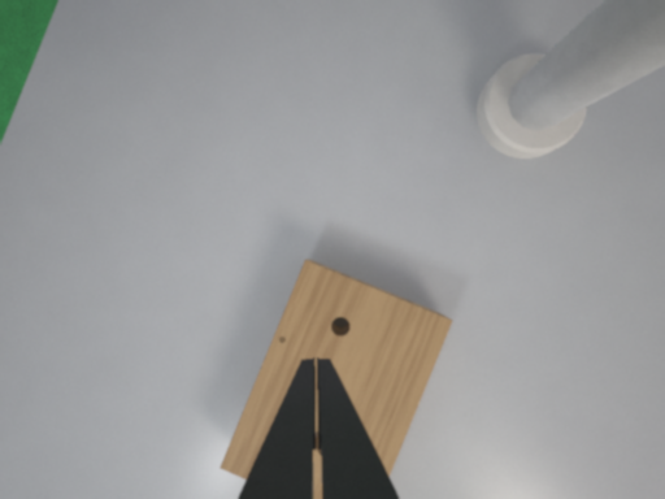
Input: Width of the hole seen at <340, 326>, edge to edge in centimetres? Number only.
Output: 1.6
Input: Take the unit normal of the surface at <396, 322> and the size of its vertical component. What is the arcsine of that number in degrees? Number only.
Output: 90
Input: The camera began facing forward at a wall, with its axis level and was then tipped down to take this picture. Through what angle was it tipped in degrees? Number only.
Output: 88
